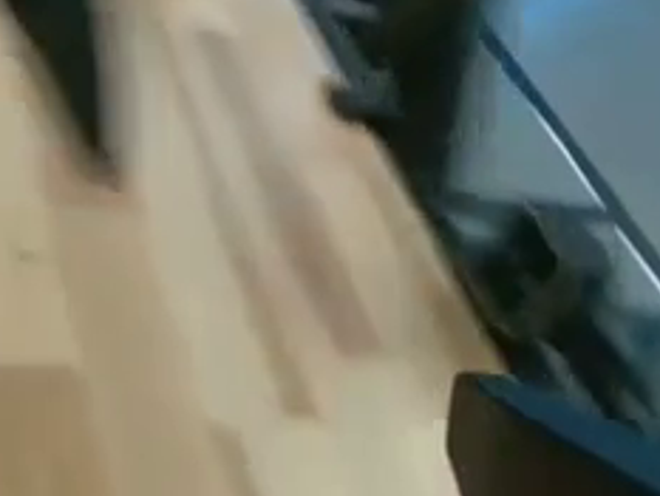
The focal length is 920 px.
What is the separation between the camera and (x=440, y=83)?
241 millimetres

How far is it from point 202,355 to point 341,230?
111 mm

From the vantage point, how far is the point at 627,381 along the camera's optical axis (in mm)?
380

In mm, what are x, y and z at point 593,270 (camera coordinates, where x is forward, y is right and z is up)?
(386, 98, -9)

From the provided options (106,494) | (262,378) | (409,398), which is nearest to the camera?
(106,494)

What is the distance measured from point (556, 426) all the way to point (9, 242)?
10.78 inches

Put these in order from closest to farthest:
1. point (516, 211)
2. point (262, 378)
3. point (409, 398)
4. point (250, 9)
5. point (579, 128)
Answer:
point (262, 378), point (409, 398), point (516, 211), point (250, 9), point (579, 128)

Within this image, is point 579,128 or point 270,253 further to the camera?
point 579,128

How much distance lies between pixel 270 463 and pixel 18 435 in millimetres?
88

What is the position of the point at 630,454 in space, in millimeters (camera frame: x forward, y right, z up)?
(89, 26, -19)

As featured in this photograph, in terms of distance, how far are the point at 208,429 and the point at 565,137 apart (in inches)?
91.06

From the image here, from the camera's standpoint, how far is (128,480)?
28.8 cm

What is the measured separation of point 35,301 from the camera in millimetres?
316

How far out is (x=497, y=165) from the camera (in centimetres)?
228.6

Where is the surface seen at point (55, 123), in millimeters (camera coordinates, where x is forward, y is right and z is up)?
(385, -119, 54)

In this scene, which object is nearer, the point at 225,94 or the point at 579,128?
the point at 225,94

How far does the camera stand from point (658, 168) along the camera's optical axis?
2597 mm

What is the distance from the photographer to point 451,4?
24.1 cm

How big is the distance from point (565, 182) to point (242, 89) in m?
1.993

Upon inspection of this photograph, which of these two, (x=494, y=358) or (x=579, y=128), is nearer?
(x=494, y=358)

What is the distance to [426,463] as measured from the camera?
1.158 ft

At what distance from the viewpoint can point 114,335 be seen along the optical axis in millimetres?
324
